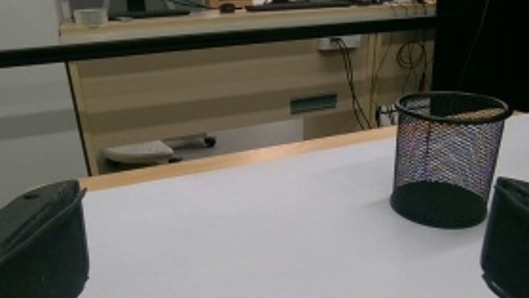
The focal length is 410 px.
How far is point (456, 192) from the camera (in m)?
0.338
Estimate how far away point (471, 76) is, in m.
1.414
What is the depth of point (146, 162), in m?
2.034
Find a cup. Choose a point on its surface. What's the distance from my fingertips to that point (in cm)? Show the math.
Where the fingertips would meet: pixel (274, 196), depth ≈ 11.4 cm
Cup: pixel (450, 120), depth ≈ 31.2 cm
Forward = object depth - fingertip depth = 31.2 - 11.4 = 19.8 cm
Right of the fingertips ≈ 15.1 cm
Down from the fingertips ≈ -4.4 cm
Distance = √(forward² + right² + down²) = √(19.8² + 15.1² + (-4.4)²) = 25.3 cm
